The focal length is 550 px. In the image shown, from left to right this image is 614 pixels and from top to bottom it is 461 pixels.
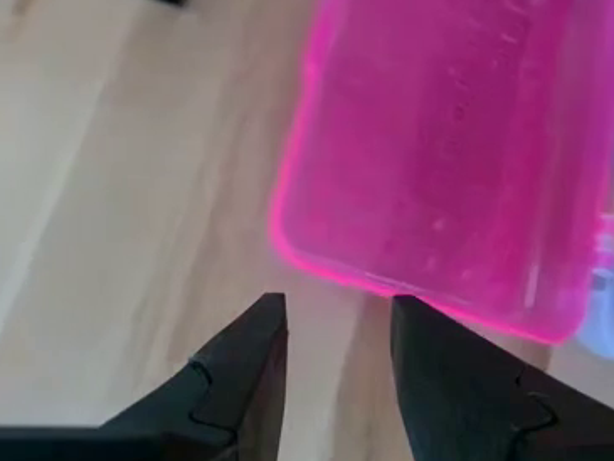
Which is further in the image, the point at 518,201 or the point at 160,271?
the point at 518,201

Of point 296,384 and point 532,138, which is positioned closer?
point 296,384

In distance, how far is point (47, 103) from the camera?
228 mm

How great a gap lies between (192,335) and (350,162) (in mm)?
101

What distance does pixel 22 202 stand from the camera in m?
0.220

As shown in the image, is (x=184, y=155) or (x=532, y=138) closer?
(x=184, y=155)

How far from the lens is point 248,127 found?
24.0cm

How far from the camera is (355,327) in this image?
233 millimetres

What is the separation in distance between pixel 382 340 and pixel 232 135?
11.0cm

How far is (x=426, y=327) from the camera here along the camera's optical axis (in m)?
0.089

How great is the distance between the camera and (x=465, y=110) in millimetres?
254

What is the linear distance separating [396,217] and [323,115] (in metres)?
0.056

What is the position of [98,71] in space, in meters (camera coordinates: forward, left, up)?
(0.234, 0.091, 0.069)

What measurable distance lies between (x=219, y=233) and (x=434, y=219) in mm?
95

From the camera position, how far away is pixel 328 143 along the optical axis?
243 mm

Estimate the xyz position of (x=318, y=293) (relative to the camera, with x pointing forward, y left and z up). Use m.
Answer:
(0.233, -0.005, -0.027)

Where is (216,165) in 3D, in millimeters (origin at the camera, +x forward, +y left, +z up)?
(235, 39, 28)

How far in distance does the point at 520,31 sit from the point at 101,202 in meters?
0.212

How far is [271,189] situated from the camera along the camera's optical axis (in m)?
0.237

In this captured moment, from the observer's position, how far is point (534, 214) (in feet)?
0.822

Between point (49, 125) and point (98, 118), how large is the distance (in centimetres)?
2.0
